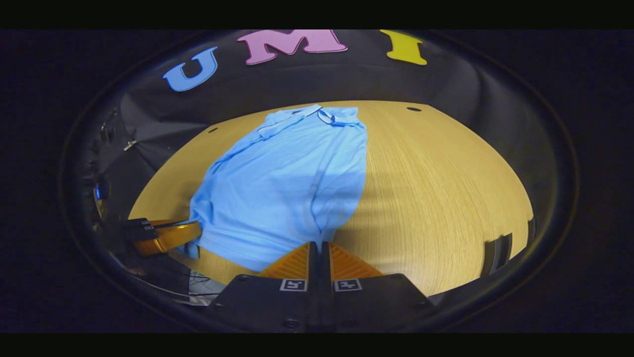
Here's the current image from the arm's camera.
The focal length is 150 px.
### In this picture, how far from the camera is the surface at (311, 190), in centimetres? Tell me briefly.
Roughly 21.4cm from the viewpoint.

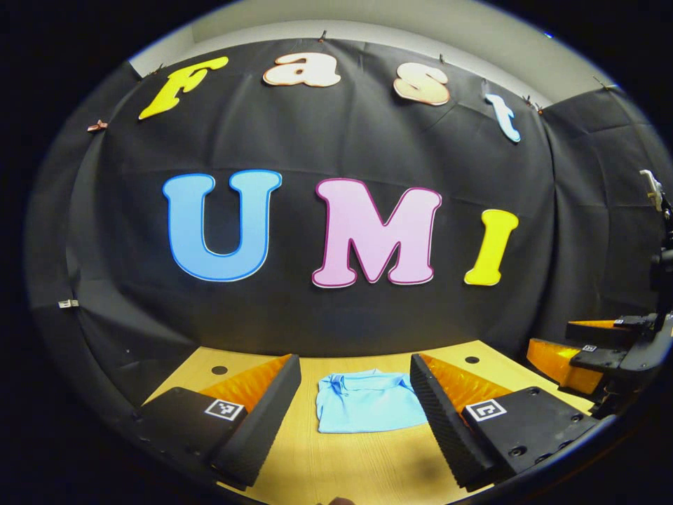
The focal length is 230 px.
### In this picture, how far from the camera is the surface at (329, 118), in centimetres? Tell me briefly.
Roughly 50.3cm from the viewpoint.

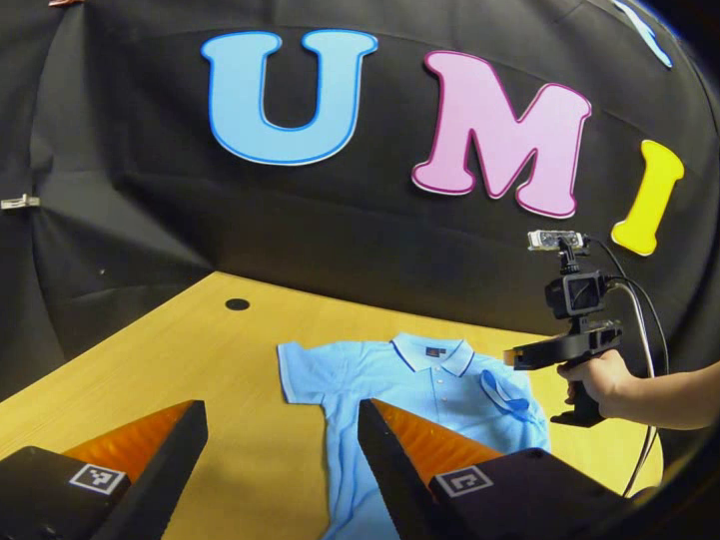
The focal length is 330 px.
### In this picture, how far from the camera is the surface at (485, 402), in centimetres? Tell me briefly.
Roughly 45.1cm from the viewpoint.

